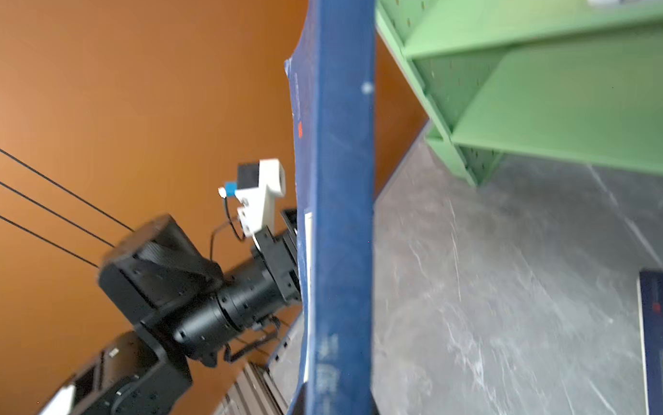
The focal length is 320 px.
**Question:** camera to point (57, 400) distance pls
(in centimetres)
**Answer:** 26 centimetres

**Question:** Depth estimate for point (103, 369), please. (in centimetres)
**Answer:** 27 centimetres

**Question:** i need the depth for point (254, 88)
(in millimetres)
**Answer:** 601 millimetres

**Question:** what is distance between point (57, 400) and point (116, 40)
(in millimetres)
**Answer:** 448 millimetres

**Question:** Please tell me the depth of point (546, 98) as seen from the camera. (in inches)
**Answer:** 16 inches

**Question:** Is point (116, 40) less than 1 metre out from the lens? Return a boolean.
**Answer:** true

